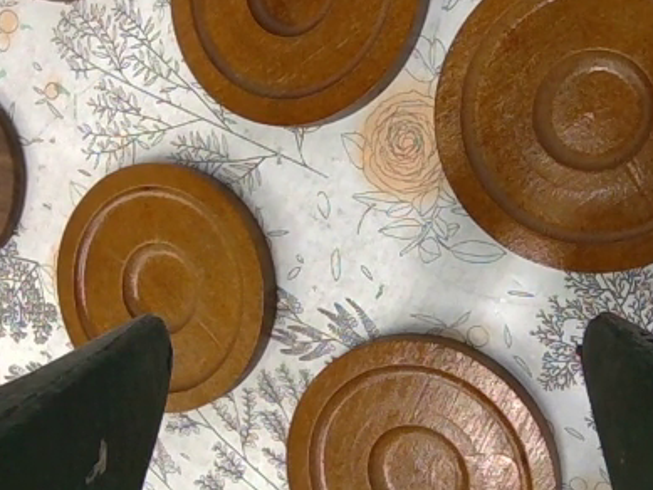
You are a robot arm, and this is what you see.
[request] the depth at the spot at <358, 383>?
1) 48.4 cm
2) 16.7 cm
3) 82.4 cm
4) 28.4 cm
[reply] 4
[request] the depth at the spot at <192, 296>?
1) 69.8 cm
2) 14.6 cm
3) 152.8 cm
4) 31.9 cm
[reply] 4
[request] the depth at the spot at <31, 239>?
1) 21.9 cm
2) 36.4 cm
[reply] 2
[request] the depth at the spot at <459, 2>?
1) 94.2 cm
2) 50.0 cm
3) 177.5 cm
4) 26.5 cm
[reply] 4
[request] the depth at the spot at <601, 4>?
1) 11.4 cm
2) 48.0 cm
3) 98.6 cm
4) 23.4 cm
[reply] 4
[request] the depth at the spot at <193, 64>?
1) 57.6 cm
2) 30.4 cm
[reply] 2
